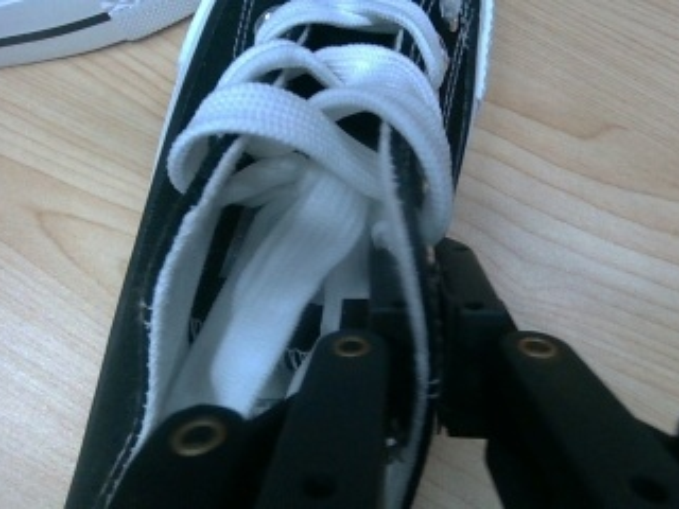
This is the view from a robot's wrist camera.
[request] I want to know how far the point at (266, 435) is from the point at (5, 54). Report lengths in cm.
[reply] 16.1 cm
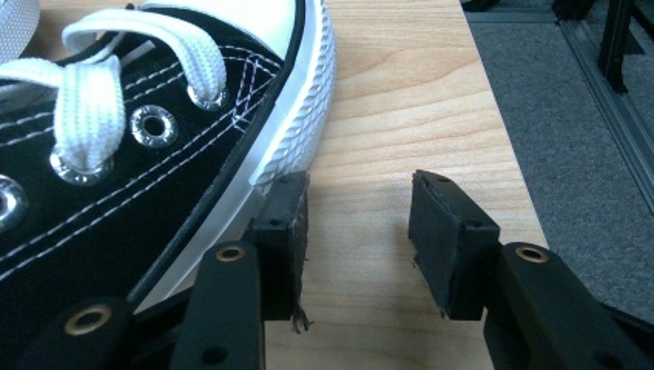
[request] I want to know how far the point at (306, 26) is from the point at (315, 222). Report lengths in cm.
[reply] 7.2 cm
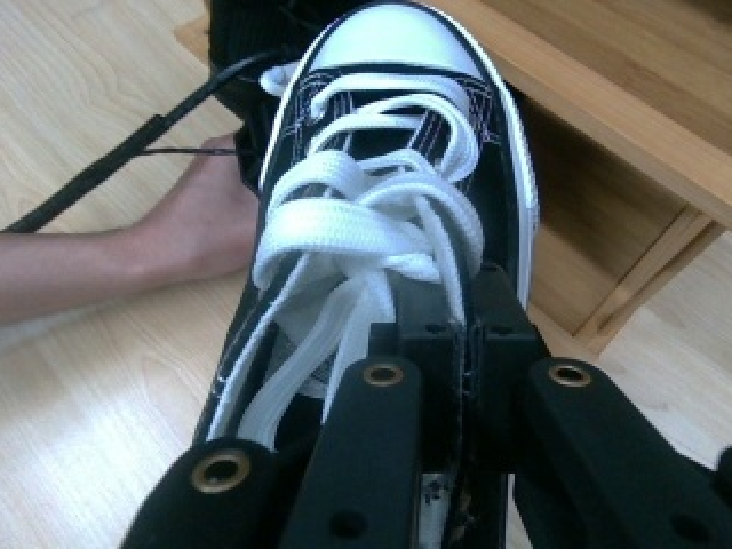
[request] I want to know how far the point at (108, 245) is from the point at (566, 403). Report lengths in cm.
[reply] 29.3 cm
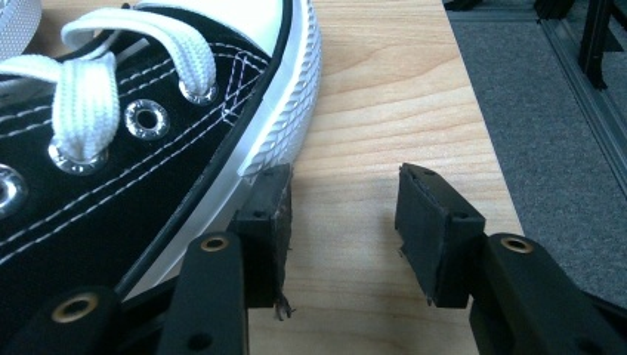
[request] I want to know how far the point at (15, 222) is from the point at (95, 318). Report lengths in cm.
[reply] 2.9 cm
